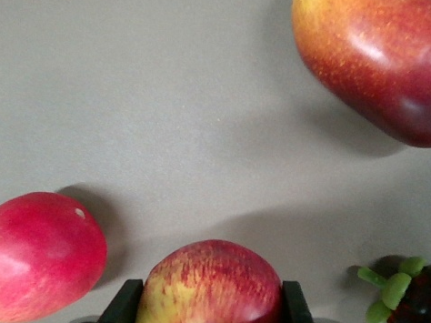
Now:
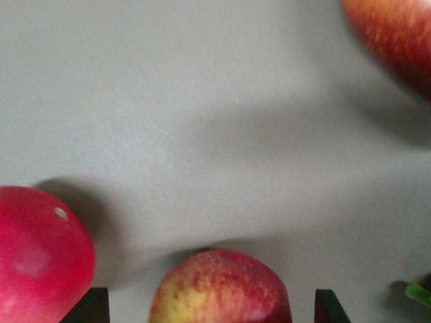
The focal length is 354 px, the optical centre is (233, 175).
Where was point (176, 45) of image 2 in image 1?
[169, 78]
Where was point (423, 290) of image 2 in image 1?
[371, 272]
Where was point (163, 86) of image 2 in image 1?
[159, 110]
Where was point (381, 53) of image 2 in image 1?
[325, 84]
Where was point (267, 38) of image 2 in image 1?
[241, 70]
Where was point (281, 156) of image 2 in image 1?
[255, 164]
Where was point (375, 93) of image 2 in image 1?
[329, 112]
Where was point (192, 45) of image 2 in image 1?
[181, 77]
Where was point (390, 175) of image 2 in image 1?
[343, 178]
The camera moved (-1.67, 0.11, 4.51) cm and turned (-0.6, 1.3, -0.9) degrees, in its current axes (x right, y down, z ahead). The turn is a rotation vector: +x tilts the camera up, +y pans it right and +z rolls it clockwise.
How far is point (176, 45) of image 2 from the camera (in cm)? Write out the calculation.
In image 1: (169, 78)
Lens distortion: small
Without the rotation = (169, 78) rotated by (0.6, -1.3, 0.9) degrees = (162, 73)
Shift in y = 73 - 45 = 28 px
Pixels from centre = 73 - 175 = -102 px
Depth = (focal length * move down - pixels from centre * move ahead) / shift = (354 * 0.11 - (-102) * 4.51) / 28 = (38.94 - (-460.02)) / 28 = 498.96 / 28 = 17.8 cm
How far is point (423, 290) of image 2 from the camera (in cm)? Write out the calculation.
In image 1: (371, 272)
Lens distortion: small
Without the rotation = (371, 272) rotated by (0.6, -1.3, 0.9) degrees = (360, 269)
Shift in x = 360 - 423 = -63 px
Pixels from centre = 360 - 233 = 127 px
Depth = (focal length * move right - pixels from centre * move ahead) / shift = (354 * (-1.67) - 127 * 4.51) / (-63) = (-591.18 - 572.77) / (-63) = -1163.95 / (-63) = 18.5 cm
